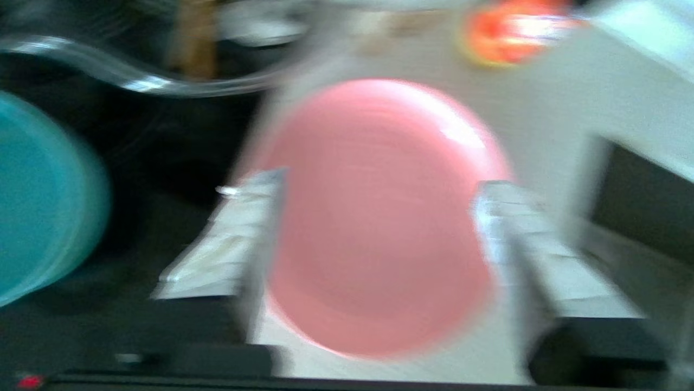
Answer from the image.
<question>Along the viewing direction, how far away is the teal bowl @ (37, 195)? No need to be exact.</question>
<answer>22 cm</answer>
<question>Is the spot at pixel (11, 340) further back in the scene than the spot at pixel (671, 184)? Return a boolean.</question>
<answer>False</answer>
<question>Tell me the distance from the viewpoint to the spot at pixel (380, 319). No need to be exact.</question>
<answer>25 cm</answer>
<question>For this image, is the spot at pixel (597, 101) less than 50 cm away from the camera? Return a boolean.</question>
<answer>True</answer>
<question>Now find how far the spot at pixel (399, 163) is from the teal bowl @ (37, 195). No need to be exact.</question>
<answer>24 cm</answer>
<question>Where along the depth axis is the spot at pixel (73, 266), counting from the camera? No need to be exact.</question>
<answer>21 cm</answer>
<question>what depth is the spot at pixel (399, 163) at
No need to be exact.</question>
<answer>26 cm</answer>
